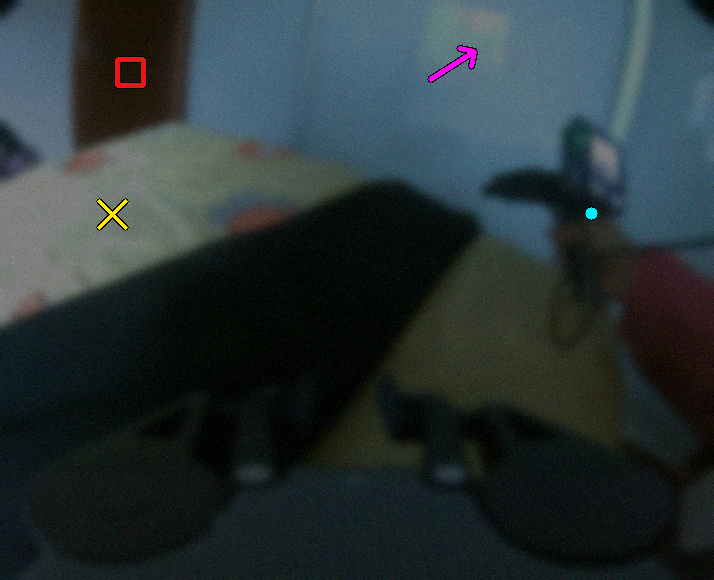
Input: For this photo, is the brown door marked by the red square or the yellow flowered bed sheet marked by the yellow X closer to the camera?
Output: The yellow flowered bed sheet
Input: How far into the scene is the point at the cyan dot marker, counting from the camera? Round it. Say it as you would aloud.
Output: Twenty-five centimetres
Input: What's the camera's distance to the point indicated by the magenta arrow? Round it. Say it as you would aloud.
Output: Forty-eight centimetres
